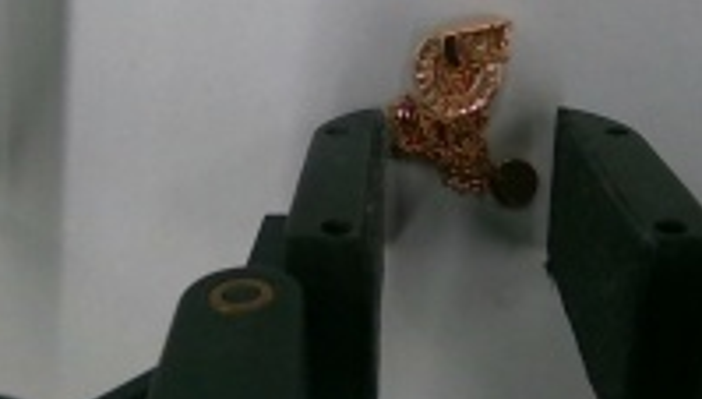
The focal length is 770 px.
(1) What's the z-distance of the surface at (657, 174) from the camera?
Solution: About 7.7 centimetres from the camera.
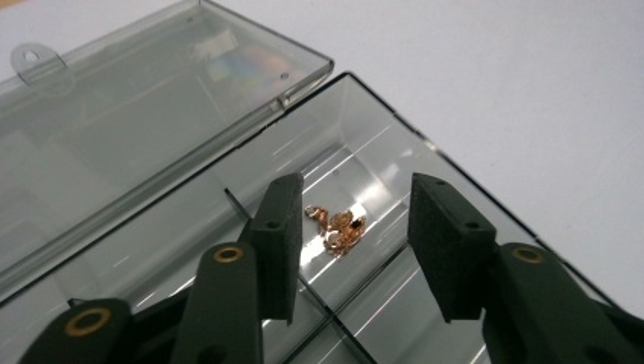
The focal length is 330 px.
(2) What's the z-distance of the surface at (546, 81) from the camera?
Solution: About 19.1 centimetres from the camera.
